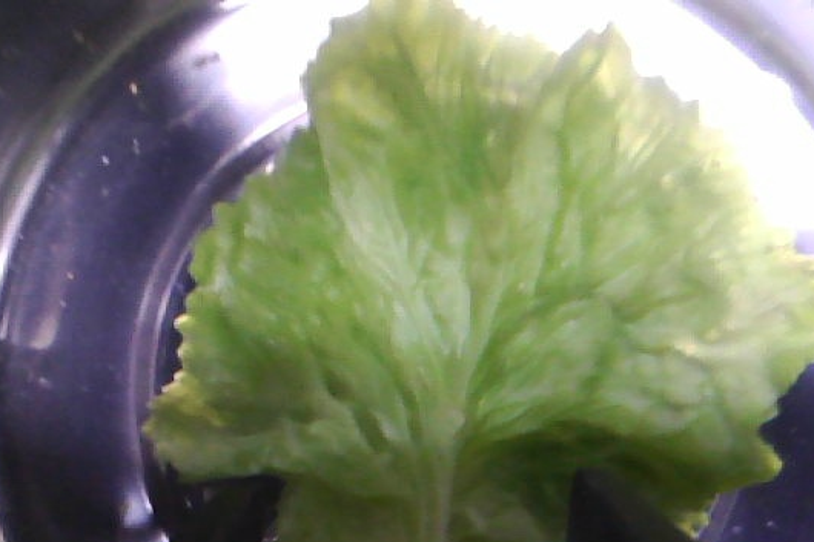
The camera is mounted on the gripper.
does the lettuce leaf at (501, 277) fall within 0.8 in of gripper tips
No.

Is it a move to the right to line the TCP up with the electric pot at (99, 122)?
No.

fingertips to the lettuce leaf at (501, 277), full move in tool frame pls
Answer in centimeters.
The gripper should go 1.4 cm right, 3.8 cm up and 1.2 cm forward.

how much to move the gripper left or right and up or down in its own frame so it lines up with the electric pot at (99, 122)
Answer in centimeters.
To line the gripper up with the electric pot at (99, 122) in its own frame, it should move 6.2 cm left and 5.5 cm up.

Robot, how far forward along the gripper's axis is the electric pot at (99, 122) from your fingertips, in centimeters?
Close to 6.1 cm.

